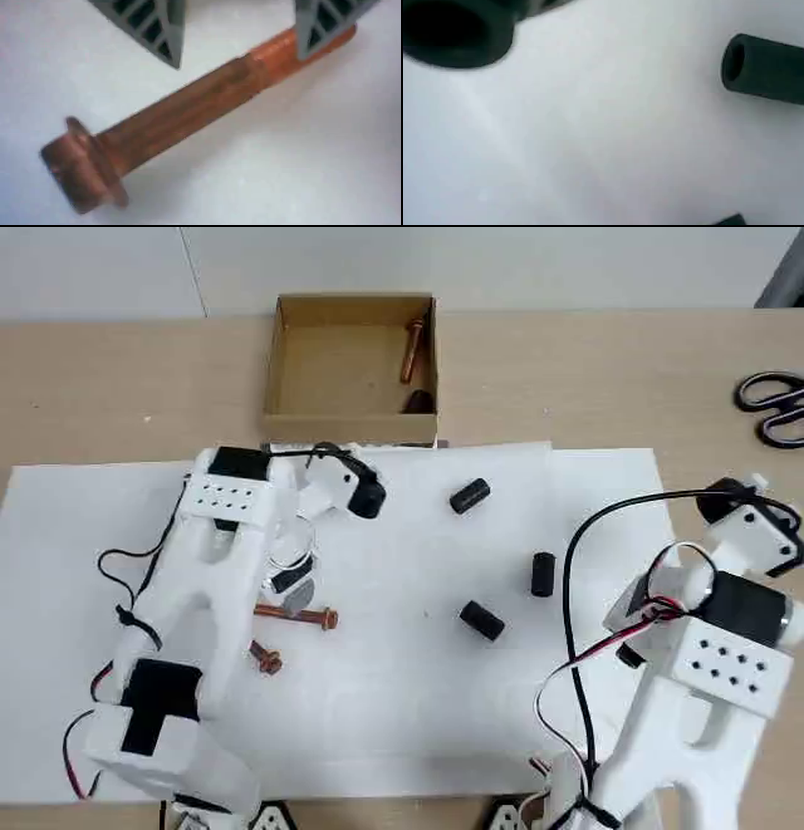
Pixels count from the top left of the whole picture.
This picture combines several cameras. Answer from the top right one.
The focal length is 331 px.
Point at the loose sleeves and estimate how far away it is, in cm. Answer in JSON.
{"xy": [781, 71], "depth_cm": 10.6}
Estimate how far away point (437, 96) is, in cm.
9.2
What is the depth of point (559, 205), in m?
0.097
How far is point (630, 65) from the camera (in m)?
0.112
